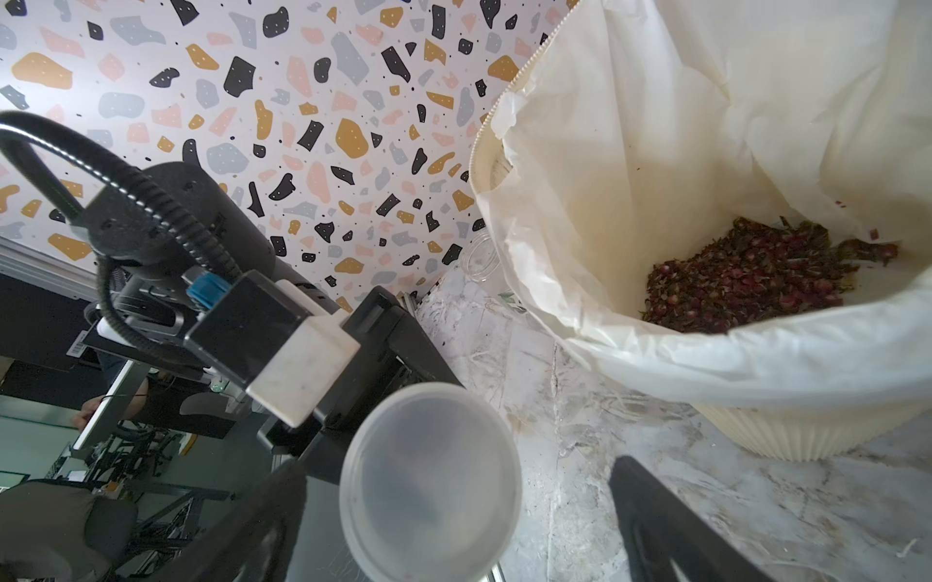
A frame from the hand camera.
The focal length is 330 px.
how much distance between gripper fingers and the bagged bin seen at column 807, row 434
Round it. 24 cm.
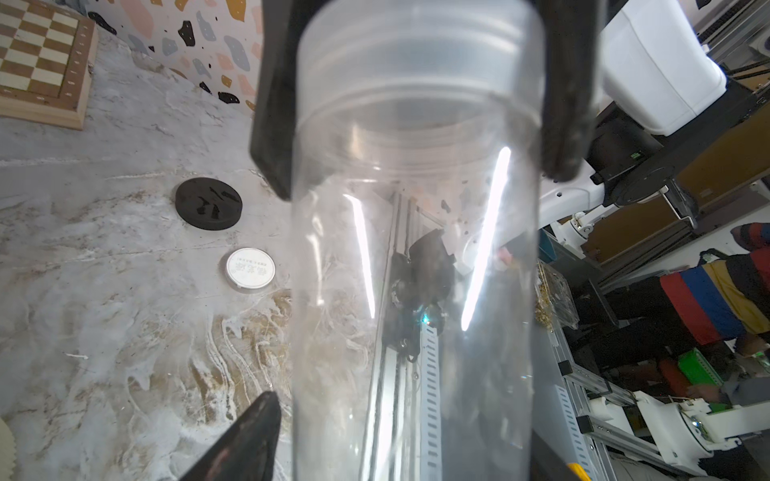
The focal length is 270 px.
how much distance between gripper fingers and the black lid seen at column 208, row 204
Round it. 42 cm.
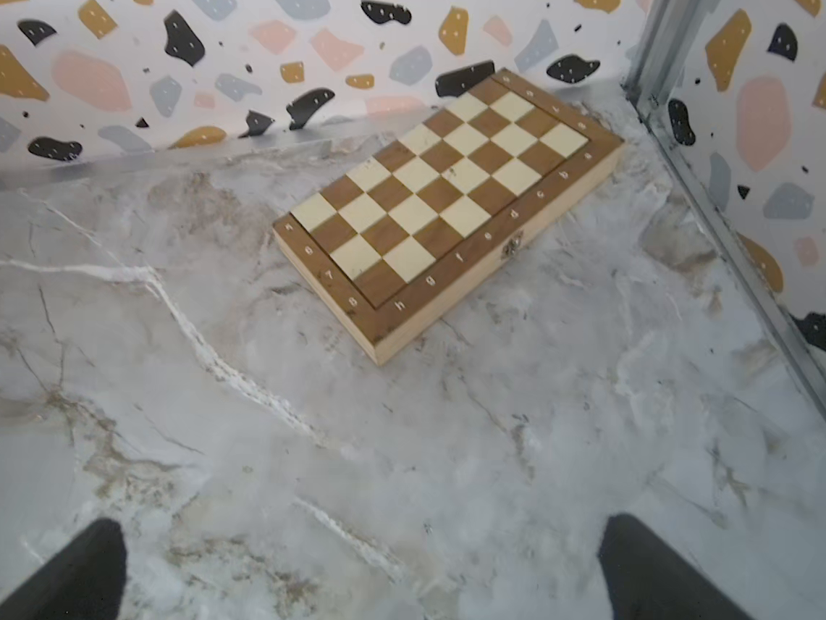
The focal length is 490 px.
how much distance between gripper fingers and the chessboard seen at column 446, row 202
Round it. 27 cm.
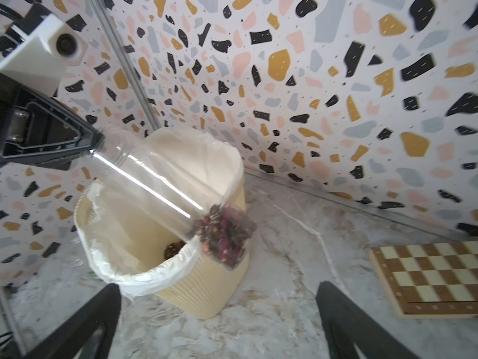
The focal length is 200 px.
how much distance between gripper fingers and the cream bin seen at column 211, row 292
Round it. 30 cm.
